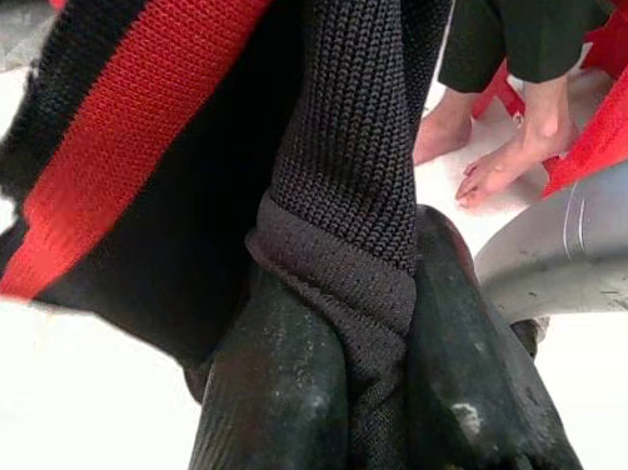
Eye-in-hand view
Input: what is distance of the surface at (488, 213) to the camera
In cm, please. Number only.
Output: 91.3
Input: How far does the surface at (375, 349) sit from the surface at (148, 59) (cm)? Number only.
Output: 4.5
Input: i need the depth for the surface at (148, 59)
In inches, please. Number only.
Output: 2.4
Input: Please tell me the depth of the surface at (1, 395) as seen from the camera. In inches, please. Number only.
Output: 31.1
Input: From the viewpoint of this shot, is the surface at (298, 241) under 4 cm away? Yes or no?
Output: No
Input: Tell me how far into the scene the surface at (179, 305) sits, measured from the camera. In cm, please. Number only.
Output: 9.3
